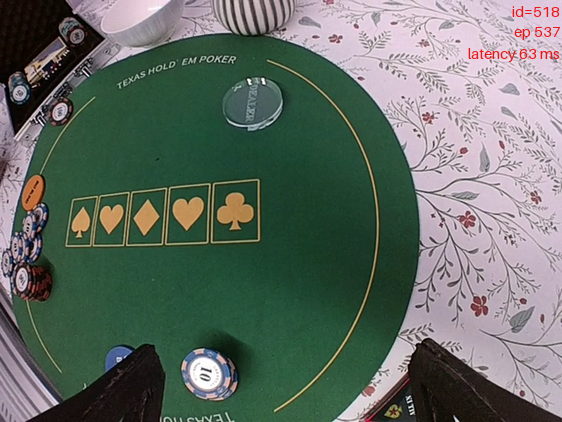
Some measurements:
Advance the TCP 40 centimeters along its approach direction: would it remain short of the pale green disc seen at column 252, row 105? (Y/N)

N

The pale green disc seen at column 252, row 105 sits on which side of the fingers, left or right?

Left

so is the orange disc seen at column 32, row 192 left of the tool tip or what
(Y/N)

Y

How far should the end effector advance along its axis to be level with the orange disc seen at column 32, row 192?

21.7 centimeters

